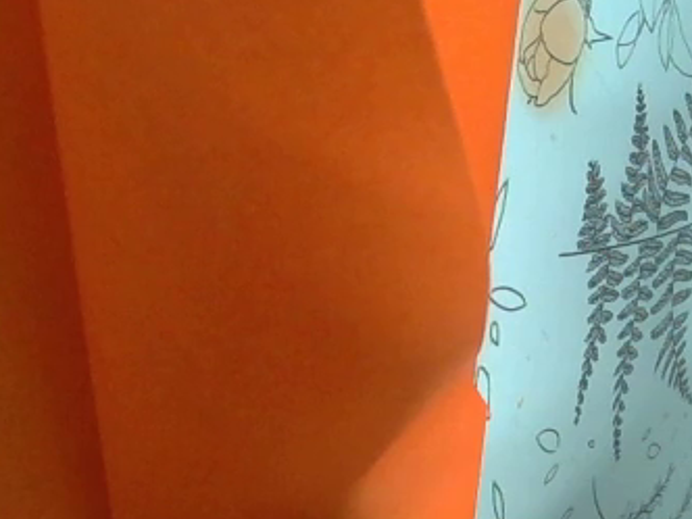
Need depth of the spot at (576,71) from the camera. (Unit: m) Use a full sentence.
The spot at (576,71) lies at roughly 0.124 m from the camera.
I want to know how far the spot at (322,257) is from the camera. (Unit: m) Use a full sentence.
The distance from the camera to the spot at (322,257) is 0.076 m.
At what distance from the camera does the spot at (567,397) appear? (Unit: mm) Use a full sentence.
The estimated depth of the spot at (567,397) from the camera is 147 mm.
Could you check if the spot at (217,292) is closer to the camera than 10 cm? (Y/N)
Y
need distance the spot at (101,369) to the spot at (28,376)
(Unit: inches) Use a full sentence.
In the real scene, the spot at (101,369) and the spot at (28,376) are separated by 0.2 in, point to point.
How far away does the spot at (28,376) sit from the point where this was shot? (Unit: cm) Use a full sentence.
The range from the camera to the spot at (28,376) is 6.5 cm.
